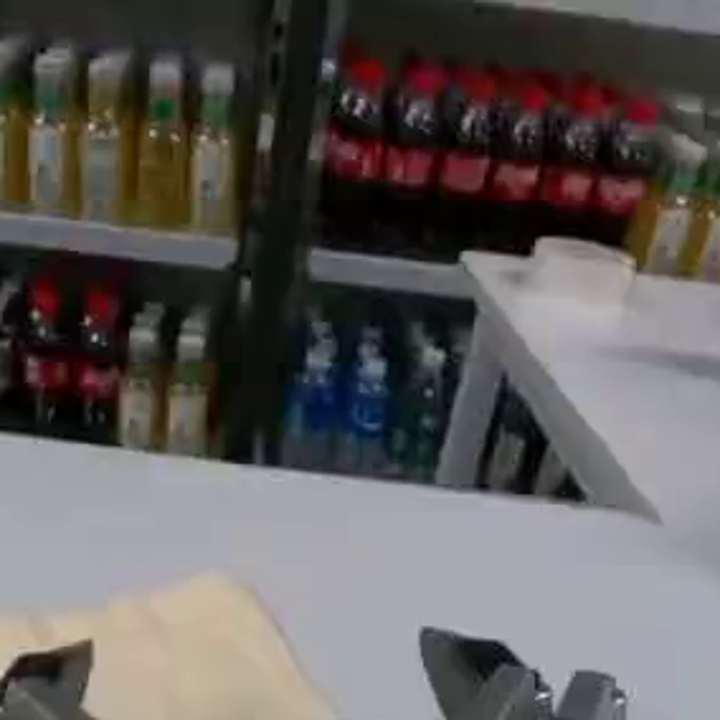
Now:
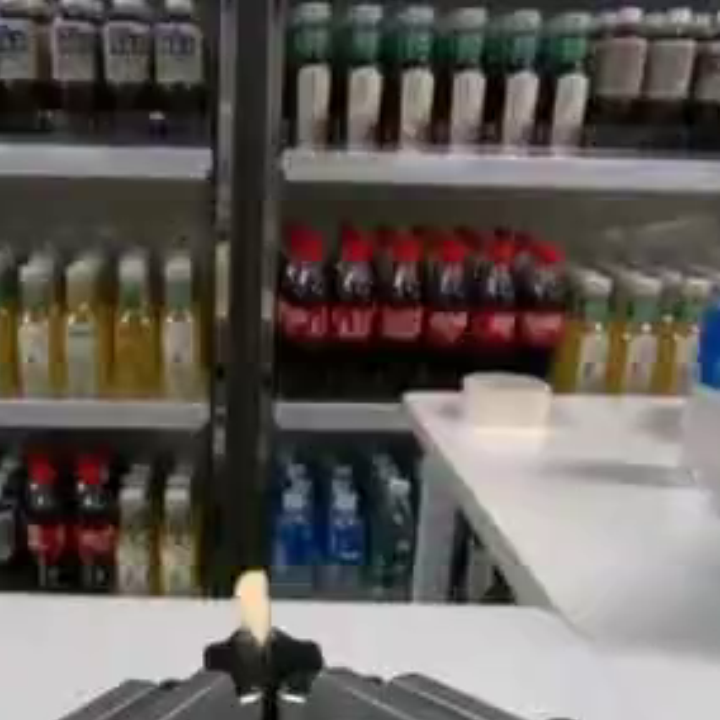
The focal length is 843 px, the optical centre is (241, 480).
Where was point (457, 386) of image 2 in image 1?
[526, 251]
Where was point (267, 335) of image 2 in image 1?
[312, 171]
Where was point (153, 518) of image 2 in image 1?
[163, 364]
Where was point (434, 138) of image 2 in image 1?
out of view
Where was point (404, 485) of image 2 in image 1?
[439, 356]
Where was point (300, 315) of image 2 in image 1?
[351, 151]
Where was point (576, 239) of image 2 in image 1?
[666, 97]
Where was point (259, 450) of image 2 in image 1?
[288, 301]
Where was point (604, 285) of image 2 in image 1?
[696, 153]
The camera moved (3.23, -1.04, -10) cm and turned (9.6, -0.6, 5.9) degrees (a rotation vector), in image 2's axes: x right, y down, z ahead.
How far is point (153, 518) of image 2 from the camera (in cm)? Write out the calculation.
In image 1: (163, 364)
Lens distortion: small
Without the rotation = (163, 364) rotated by (-9.6, 0.6, -5.9) degrees = (168, 514)
Shift in x = 168 − 153 = 15 px
Pixels from centre = 168 − 241 = -73 px
Depth = (focal length × move right − pixels from centre × move ahead) / shift = (843 × 3.23 − (-73) × (-10)) / 15 = (2722.89 − 730) / 15 = 1992.89 / 15 = 132.9 cm
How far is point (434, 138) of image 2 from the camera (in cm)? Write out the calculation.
In image 1: out of view, so can't triangulate
Estimated depth ≈ 122.0 cm
